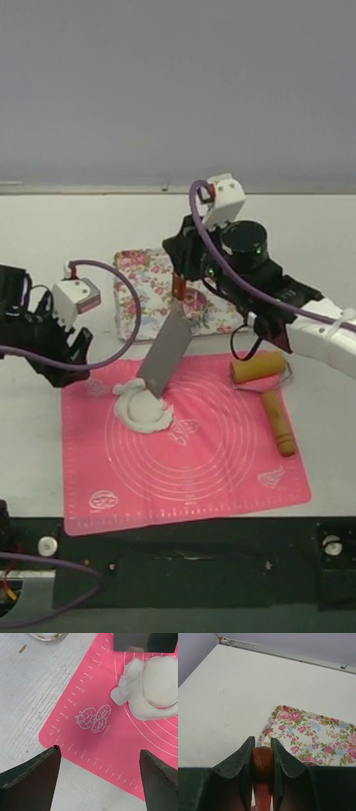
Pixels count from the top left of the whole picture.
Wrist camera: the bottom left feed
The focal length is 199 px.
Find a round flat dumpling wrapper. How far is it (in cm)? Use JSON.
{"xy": [160, 680], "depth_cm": 24.7}
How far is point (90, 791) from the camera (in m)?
0.267
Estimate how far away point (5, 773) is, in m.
0.095
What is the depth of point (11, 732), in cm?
24.4
